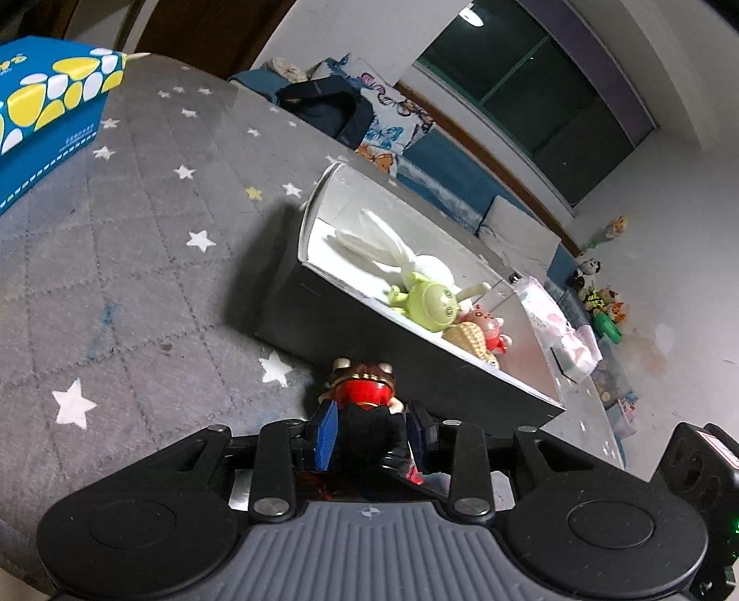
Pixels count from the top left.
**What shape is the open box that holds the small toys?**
The open box is rectangular.

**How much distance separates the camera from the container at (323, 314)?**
20 centimeters.

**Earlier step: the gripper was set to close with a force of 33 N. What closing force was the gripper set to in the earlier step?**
The gripper was set to close with a force of 33 N.

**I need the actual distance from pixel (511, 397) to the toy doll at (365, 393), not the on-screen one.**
14 centimeters.

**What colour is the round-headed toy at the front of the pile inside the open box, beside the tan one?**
Light green

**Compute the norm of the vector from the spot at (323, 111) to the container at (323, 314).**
126 centimeters.

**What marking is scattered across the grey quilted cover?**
Small stars

